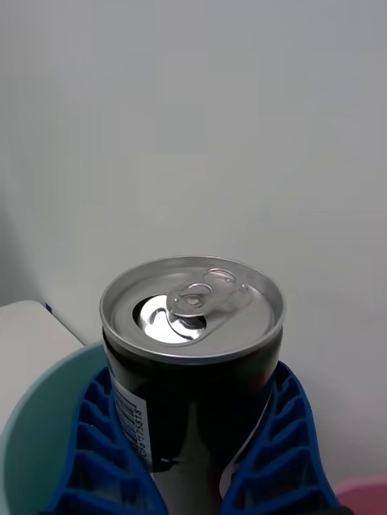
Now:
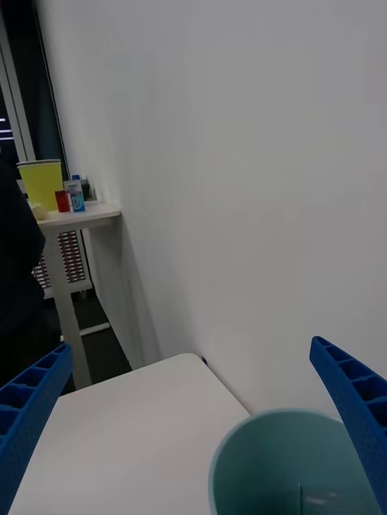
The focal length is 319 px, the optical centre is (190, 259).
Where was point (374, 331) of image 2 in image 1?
[237, 238]
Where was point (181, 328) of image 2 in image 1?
[20, 272]
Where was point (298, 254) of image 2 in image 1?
[157, 153]
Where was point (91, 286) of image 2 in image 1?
out of view
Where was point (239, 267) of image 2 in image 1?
[86, 182]
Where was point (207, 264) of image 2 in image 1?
[49, 183]
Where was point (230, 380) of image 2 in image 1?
[77, 325]
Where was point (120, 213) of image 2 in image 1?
out of view
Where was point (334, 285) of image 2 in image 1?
[196, 187]
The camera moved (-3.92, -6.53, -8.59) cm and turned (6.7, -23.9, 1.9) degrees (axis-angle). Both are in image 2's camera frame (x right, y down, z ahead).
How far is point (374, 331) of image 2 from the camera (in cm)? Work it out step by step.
In image 1: (237, 238)
Lens distortion: small
With the camera's turn undone = (237, 238) rotated by (-6.7, 23.9, -1.9) degrees = (391, 271)
Shift in y = 271 − 331 = -60 px
Pixels from centre = 271 − 259 = 12 px
Depth = (focal length × move down − pixels from centre × move ahead) / shift = (319 × (-6.53) − 12 × (-8.59)) / (-60) = (-2083.07 − (-103.08)) / (-60) = -1979.99 / (-60) = 33.0 cm
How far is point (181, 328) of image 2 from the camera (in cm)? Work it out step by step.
In image 1: (20, 272)
Lens distortion: small
With the camera's turn undone = (20, 272) rotated by (-6.7, 23.9, -1.9) degrees = (167, 310)
Shift in y = 310 − 328 = -18 px
Pixels from centre = 310 − 259 = 51 px
Depth = (focal length × move down − pixels from centre × move ahead) / shift = (319 × (-6.53) − 51 × (-8.59)) / (-18) = (-2083.07 − (-438.09)) / (-18) = -1644.98 / (-18) = 91.4 cm
